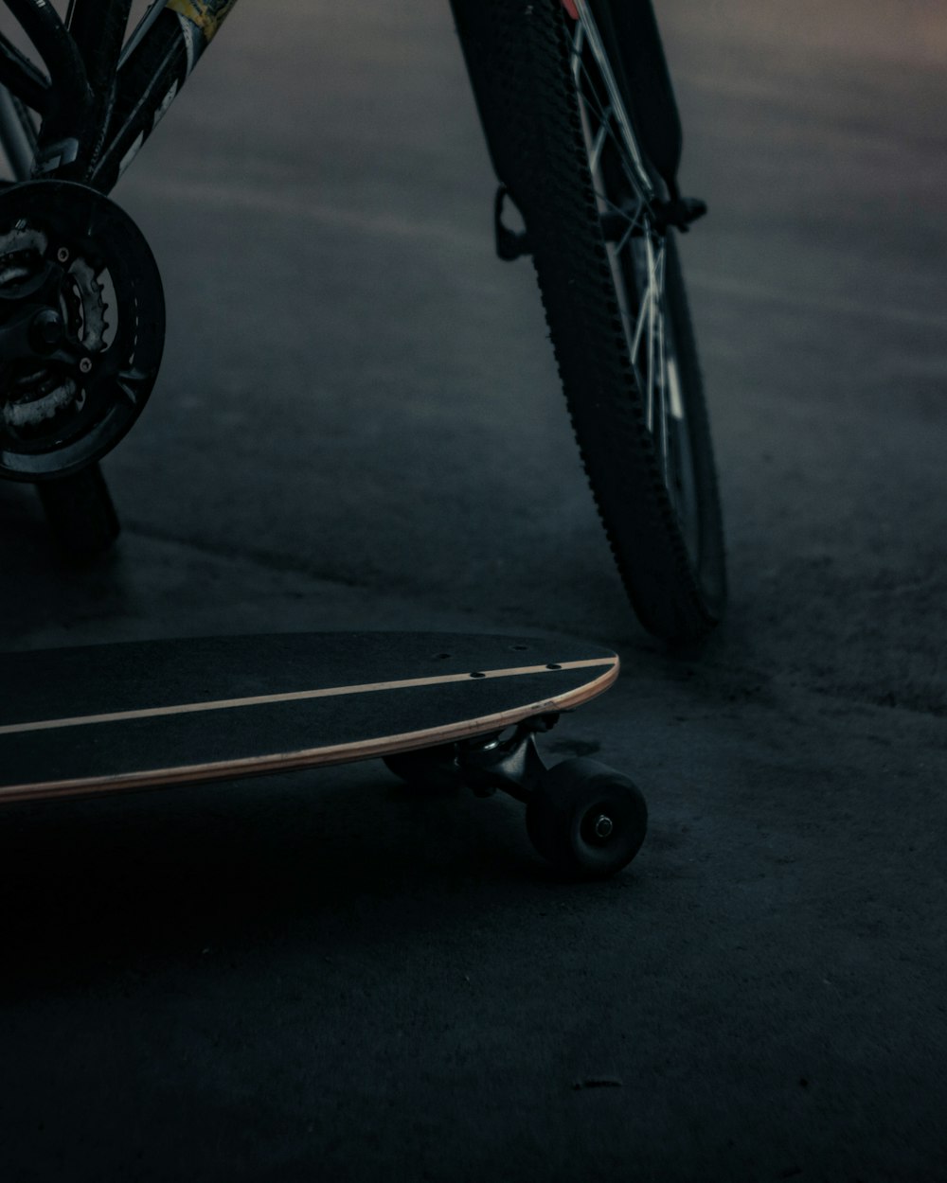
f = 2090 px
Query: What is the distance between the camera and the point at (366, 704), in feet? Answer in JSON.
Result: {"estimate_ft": 4.1}
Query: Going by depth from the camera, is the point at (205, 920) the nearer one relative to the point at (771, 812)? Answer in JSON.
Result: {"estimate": true}
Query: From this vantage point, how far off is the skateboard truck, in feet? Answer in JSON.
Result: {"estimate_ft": 4.1}
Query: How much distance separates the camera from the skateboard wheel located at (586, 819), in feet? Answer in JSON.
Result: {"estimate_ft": 4.1}
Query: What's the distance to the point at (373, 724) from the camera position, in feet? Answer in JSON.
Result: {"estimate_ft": 4.0}
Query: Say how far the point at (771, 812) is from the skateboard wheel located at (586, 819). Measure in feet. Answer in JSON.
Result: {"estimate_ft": 0.6}
